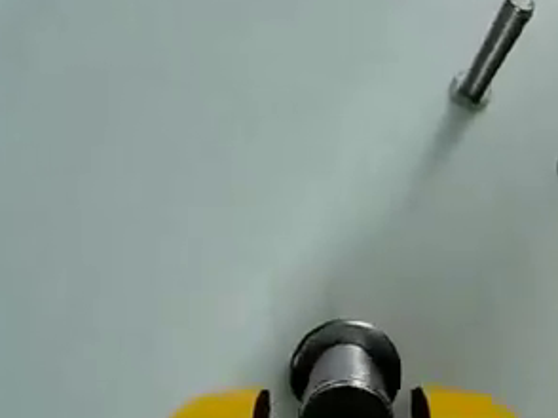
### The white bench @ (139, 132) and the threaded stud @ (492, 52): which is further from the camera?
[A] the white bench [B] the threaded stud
A

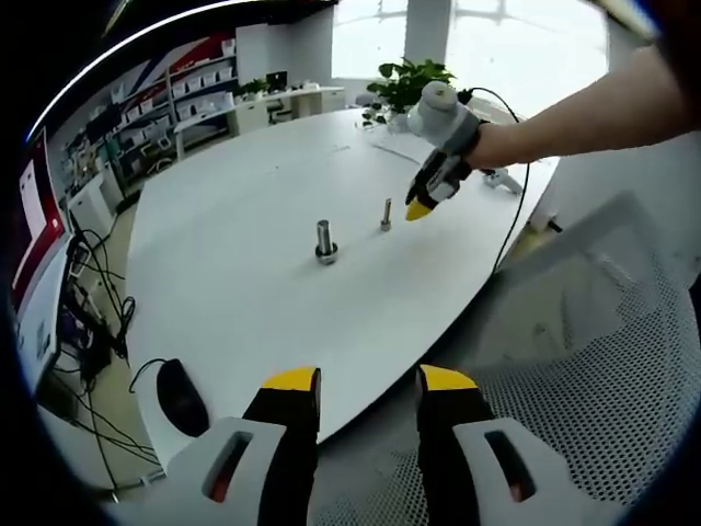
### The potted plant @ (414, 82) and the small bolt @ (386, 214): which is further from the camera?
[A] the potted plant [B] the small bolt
A

